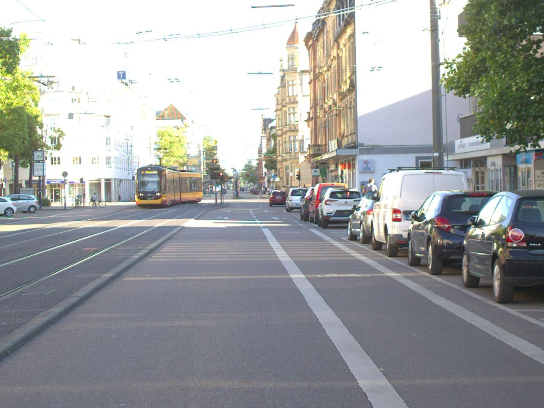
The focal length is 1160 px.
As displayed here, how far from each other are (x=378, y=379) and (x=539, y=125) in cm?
2174

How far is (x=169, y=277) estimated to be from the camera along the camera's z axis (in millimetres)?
20254

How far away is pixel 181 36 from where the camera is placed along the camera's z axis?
1693 inches

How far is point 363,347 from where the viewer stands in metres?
11.5

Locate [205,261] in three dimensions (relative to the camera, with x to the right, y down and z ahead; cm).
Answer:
(-138, 120, 2433)

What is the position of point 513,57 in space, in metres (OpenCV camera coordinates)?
(6.41, -3.86, 30.96)

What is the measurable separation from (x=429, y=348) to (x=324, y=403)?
2907 mm

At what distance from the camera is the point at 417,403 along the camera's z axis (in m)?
8.73

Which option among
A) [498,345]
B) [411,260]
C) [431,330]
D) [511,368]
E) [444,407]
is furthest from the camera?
[411,260]

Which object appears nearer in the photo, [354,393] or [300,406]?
[300,406]

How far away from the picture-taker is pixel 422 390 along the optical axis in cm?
912

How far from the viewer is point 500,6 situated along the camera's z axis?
98.1ft

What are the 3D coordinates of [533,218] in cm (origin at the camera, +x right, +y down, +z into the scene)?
(337, 18, 1507)

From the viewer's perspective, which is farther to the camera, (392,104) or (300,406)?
(392,104)

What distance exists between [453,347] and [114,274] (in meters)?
9.56

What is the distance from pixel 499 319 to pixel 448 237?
238 inches

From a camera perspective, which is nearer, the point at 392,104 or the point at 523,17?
the point at 523,17

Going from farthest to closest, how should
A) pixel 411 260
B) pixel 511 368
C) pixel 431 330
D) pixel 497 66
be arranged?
pixel 497 66, pixel 411 260, pixel 431 330, pixel 511 368

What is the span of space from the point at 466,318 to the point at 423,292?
3293mm

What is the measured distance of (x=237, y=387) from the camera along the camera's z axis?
365 inches

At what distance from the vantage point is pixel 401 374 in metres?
9.93

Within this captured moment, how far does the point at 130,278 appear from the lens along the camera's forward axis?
19992mm

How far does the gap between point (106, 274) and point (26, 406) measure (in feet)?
37.6
